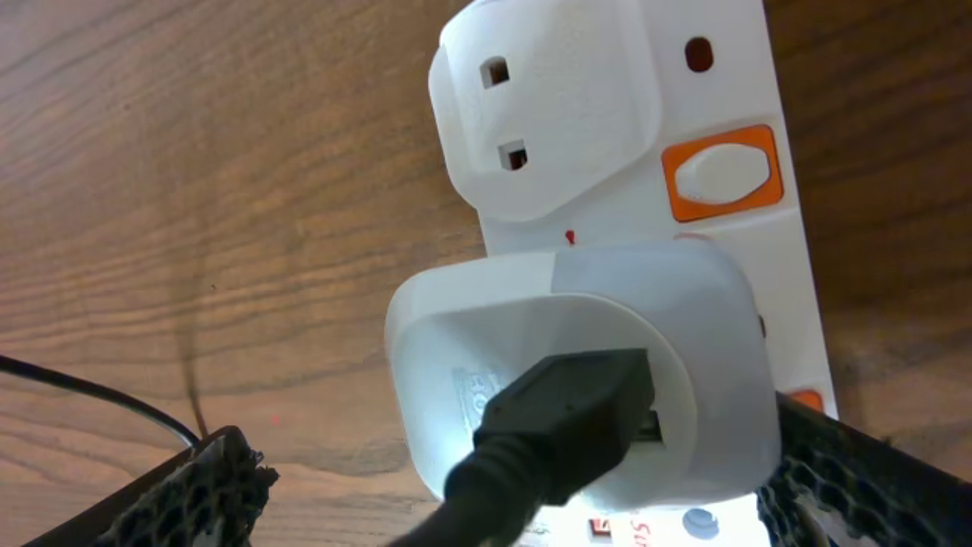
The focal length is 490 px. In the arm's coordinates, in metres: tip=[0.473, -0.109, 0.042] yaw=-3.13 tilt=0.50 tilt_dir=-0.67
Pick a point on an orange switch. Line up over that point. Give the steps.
Orange switch: at (726, 167)
Spot straight below the gripper: (480, 451)
Offset right in the image ≈ 0.041 m
Offset up in the image ≈ 0.055 m
Image right, in the arm's axes = (cos(yaw), sin(yaw)) = (cos(-3.13), sin(-3.13)) = (-1.000, -0.012)
Image up, in the arm's axes = (-sin(yaw), cos(yaw)) = (0.012, -1.000)
Move = offset right × image right + offset up × image up = 0.041 × (-1.000, -0.012) + 0.055 × (0.012, -1.000) = (-0.040, -0.055) m
Goal = tip + move = (0.473, -0.109) + (-0.040, -0.055) = (0.433, -0.164) m
Length of the move = √((-0.040)² + (-0.055)²) = 0.068 m
Lined up before moving (within 0.02 m)? 0.068 ≥ 0.02, so no
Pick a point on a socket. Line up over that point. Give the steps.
Socket: at (714, 91)
Spot straight below the gripper: (480, 451)
Offset right in the image ≈ 0.038 m
Offset up in the image ≈ 0.070 m
Image right, in the arm's axes = (cos(yaw), sin(yaw)) = (cos(-3.13), sin(-3.13)) = (-1.000, -0.012)
Image up, in the arm's axes = (-sin(yaw), cos(yaw)) = (0.012, -1.000)
Move = offset right × image right + offset up × image up = 0.038 × (-1.000, -0.012) + 0.070 × (0.012, -1.000) = (-0.037, -0.070) m
Goal = tip + move = (0.473, -0.109) + (-0.037, -0.070) = (0.436, -0.179) m
Length of the move = √((-0.037)² + (-0.070)²) = 0.079 m
Lined up before moving (within 0.02 m)? 0.079 ≥ 0.02, so no
